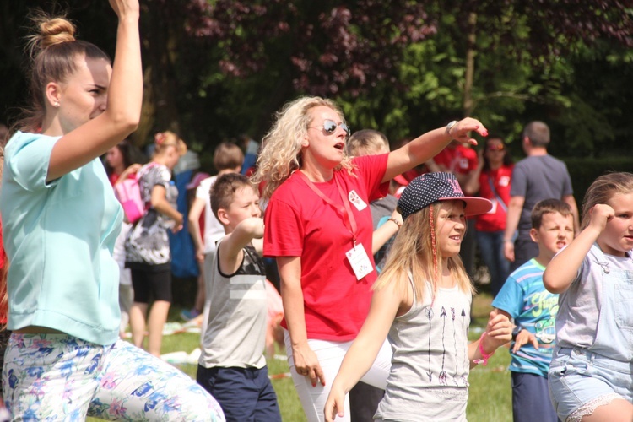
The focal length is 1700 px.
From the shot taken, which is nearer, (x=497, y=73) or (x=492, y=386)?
(x=492, y=386)

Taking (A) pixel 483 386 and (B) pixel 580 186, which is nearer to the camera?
(A) pixel 483 386

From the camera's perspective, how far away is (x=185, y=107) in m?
40.2

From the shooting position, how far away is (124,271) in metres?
17.9

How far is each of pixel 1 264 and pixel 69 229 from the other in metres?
2.53

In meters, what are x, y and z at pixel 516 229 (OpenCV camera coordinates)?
(2.21, 0.21, 18.80)

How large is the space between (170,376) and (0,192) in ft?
2.83

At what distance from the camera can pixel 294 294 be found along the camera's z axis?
813 centimetres

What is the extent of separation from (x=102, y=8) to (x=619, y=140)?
1581cm

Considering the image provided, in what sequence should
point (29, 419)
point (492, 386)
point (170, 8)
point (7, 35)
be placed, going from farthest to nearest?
point (7, 35)
point (170, 8)
point (492, 386)
point (29, 419)

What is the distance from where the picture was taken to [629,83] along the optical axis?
35844 millimetres

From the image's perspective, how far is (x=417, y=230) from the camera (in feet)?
24.9

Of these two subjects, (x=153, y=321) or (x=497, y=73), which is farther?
(x=497, y=73)

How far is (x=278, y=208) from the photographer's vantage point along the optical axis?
8.37 m

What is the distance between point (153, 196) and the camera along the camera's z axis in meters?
16.5

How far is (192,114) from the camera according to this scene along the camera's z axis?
40.7 m

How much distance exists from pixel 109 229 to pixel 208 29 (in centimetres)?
1679

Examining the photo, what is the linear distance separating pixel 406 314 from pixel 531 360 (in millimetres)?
2310

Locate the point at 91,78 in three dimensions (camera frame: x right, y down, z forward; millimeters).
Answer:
(-761, -447, 5758)

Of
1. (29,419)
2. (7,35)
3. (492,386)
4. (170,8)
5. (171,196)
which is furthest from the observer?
(7,35)

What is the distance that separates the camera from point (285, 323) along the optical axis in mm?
8687

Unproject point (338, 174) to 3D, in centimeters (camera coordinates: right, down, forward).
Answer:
(12, -19, 896)

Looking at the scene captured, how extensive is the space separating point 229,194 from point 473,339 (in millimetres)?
8492
